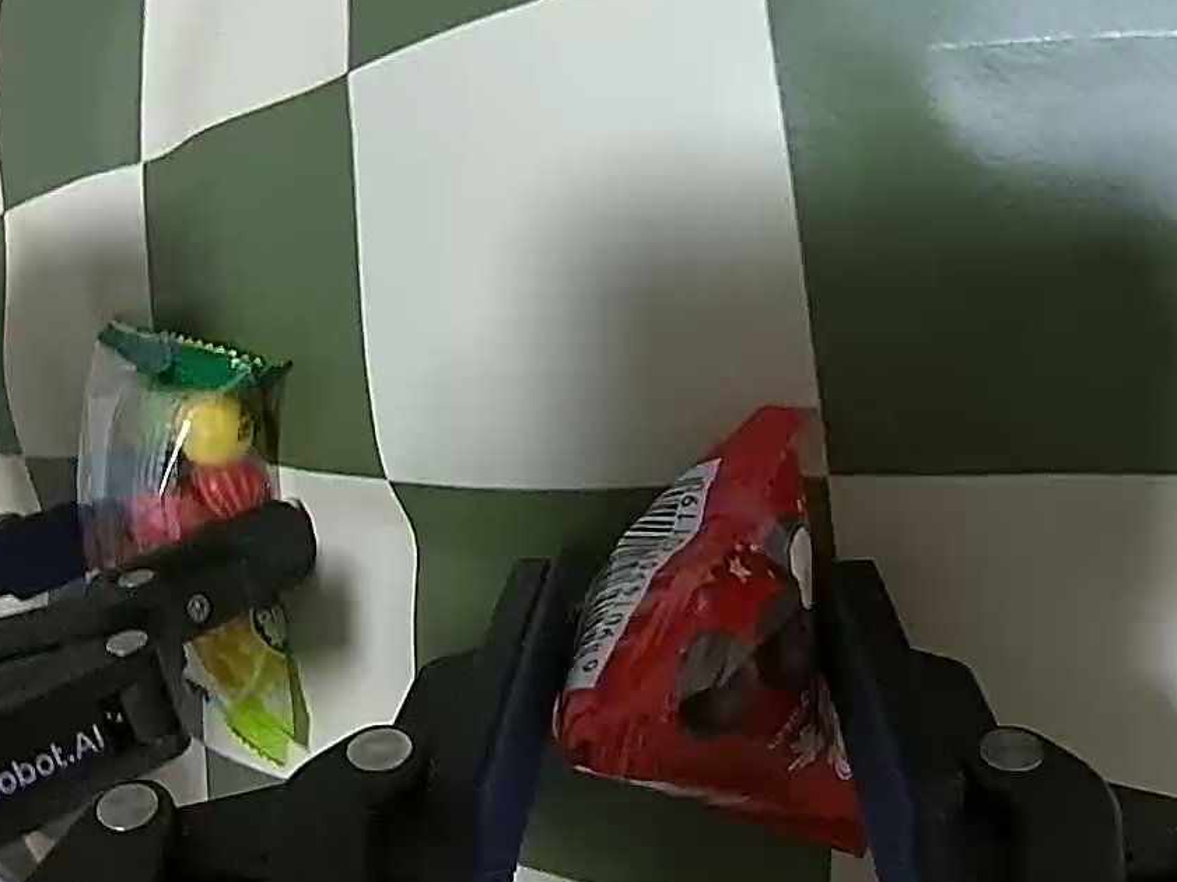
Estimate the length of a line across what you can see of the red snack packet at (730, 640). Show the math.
True span ~ 2.8 cm
Opposite edges: (572, 663), (816, 629)
Span in the image = sqrt((816 - 572)**2 + (663 - 629)**2) = 246 px
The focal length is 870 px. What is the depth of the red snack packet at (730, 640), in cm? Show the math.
Distance from the camera = focal length * true span / span in the image = 870 * 2.8 / 246 = 9.9 cm
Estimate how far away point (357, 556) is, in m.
0.146
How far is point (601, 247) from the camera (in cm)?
12.0
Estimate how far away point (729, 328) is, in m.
0.113
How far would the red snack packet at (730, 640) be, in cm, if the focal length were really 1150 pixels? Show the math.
Distance from the camera = focal length * true span / span in the image = 1150 * 2.8 / 246 = 13.1 cm
